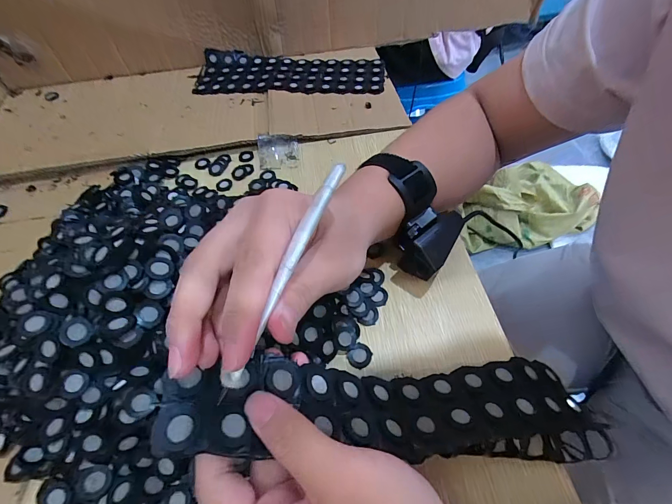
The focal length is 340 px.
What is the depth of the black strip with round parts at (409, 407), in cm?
20.6
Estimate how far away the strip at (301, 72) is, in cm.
50.7
